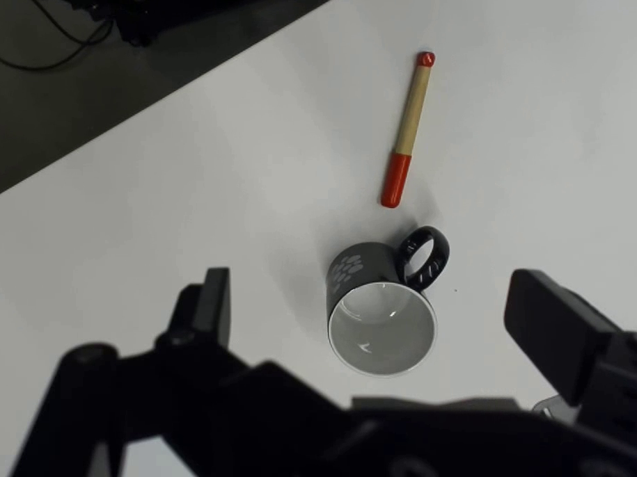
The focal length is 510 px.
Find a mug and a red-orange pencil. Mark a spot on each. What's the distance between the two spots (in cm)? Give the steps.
Mug: pixel (381, 318), depth ≈ 47.8 cm
Red-orange pencil: pixel (400, 158), depth ≈ 46.1 cm
Gap in the image plane ≈ 14.8 cm
Depth gap = 47.8 − 46.1 = 1.7 cm
Distance = √(gap in the image plane² + depth gap²) = √(14.8² + 1.7²) = 14.9 cm
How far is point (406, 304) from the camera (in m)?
0.46
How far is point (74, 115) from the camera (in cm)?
134.8
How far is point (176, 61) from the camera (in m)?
1.29
